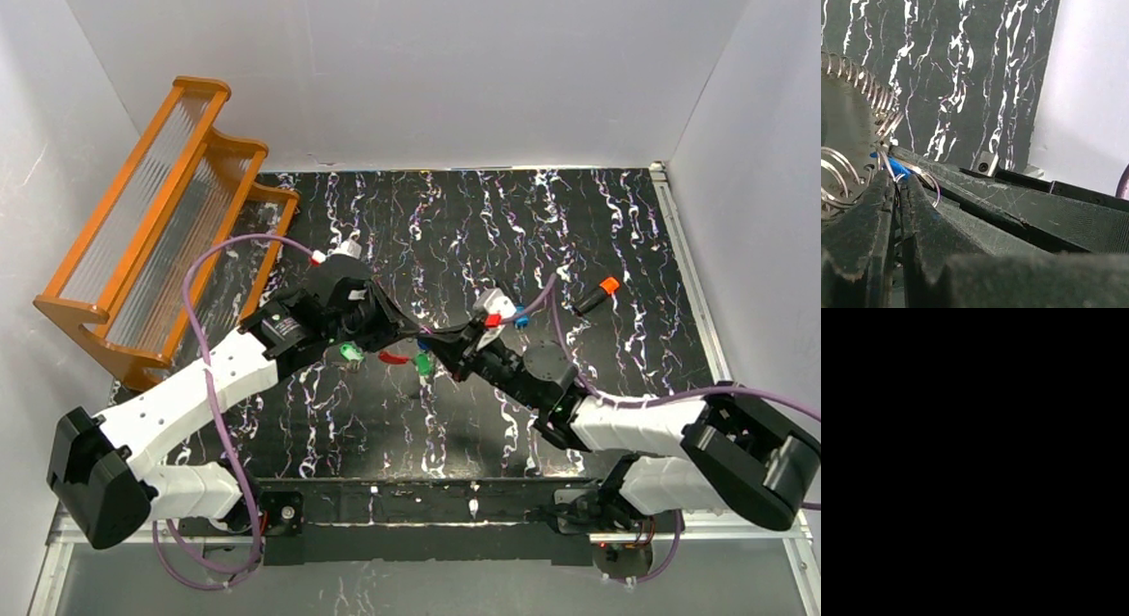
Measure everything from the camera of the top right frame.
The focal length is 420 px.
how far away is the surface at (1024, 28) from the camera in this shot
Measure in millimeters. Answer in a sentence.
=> The camera sees the surface at (1024, 28) at a depth of 583 millimeters.
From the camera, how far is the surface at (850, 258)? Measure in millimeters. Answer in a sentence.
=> From where the picture was taken, the surface at (850, 258) is about 73 millimeters away.
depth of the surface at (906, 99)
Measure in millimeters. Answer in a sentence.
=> The camera sees the surface at (906, 99) at a depth of 423 millimeters.
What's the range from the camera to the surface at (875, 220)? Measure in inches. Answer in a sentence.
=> The camera is separated from the surface at (875, 220) by 3.8 inches.
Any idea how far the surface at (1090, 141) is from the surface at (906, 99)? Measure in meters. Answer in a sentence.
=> The distance from the surface at (1090, 141) to the surface at (906, 99) is 0.393 meters.
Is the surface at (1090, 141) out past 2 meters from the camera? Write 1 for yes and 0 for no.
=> 0
